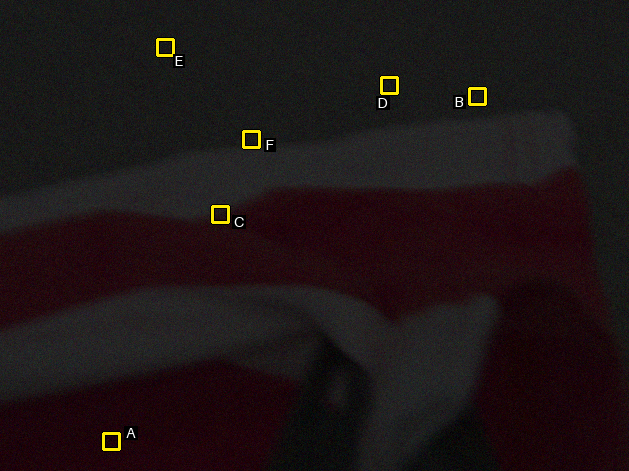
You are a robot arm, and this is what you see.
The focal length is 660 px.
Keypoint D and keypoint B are 28 mm apart.
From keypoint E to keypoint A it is 146 mm.
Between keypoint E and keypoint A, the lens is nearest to keypoint A.
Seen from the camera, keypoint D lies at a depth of 210 mm.
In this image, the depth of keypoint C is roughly 184 mm.
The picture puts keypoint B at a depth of 200 mm.
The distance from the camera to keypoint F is 206 mm.
